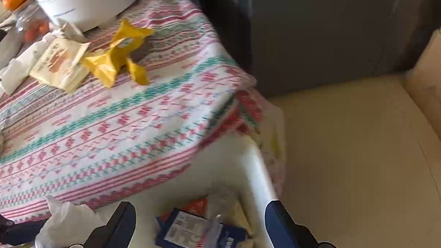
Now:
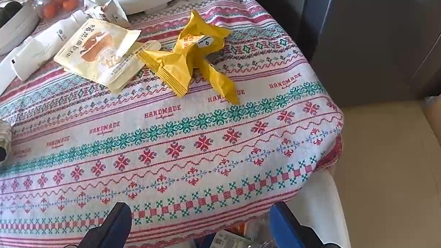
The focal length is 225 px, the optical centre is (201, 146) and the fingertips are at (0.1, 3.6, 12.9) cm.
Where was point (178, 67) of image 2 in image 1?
[107, 66]
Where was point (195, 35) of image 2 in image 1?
[120, 38]
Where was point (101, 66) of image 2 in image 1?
[62, 75]
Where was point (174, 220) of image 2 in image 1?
[98, 178]
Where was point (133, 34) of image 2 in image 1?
[84, 46]
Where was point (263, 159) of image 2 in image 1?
[162, 123]
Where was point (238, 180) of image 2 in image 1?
[142, 142]
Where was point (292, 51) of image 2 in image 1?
[207, 35]
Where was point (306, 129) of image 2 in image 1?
[201, 94]
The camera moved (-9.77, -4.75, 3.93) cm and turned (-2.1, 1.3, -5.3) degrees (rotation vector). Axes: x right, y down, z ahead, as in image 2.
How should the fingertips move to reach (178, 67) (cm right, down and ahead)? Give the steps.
Match in image 1: (107, 66)
Lens distortion: too large to triangulate
Estimated depth: about 22.2 cm
Right of the camera: about -2.4 cm
Down from the camera: about -8.2 cm
Offset = (right, down, depth) - fingertips = (-2.4, -8.2, 22.2) - (0.1, 3.6, 12.9) = (-2.5, -11.8, 9.3) cm
If I closed now, would that point be between the fingertips? no
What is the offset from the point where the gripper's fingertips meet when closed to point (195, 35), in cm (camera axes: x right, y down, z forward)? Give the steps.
Match in image 1: (120, 38)
Lens distortion: too large to triangulate
Estimated depth: about 23.7 cm
Right of the camera: about -0.6 cm
Down from the camera: about -12.9 cm
Offset = (right, down, depth) - fingertips = (-0.6, -12.9, 23.7) - (0.1, 3.6, 12.9) = (-0.7, -16.5, 10.8) cm
If I closed now, would that point be between the fingertips? no
